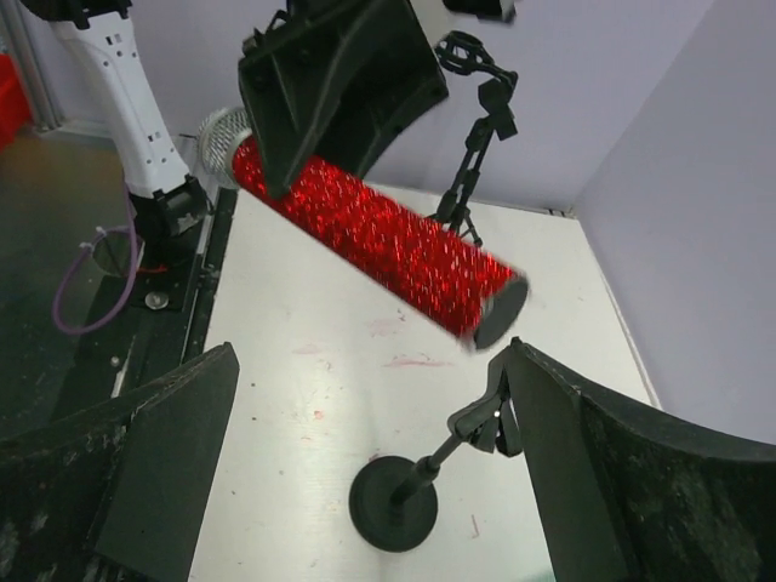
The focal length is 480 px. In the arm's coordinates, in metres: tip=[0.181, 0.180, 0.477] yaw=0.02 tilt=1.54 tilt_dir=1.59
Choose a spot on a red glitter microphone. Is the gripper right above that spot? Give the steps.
Red glitter microphone: pixel (462, 287)
Where the gripper would land: (270, 575)
Error right in the picture ≈ 0.038 m
Error up in the picture ≈ 0.041 m
Picture right, in the arm's axes = (cos(yaw), sin(yaw)) = (cos(0.02), sin(0.02)) = (1.000, 0.020)
Picture up, in the arm's axes = (-sin(yaw), cos(yaw)) = (-0.020, 1.000)
Move = error right × picture right + error up × picture up = 0.038 × (1.000, 0.020) + 0.041 × (-0.020, 1.000) = (0.037, 0.042) m
Goal = tip + move = (0.181, 0.180) + (0.037, 0.042) = (0.218, 0.222) m
Length of the move = √(0.037² + 0.042²) = 0.056 m
Lined up (within 0.02 m)? 0.056 ≥ 0.02, so no
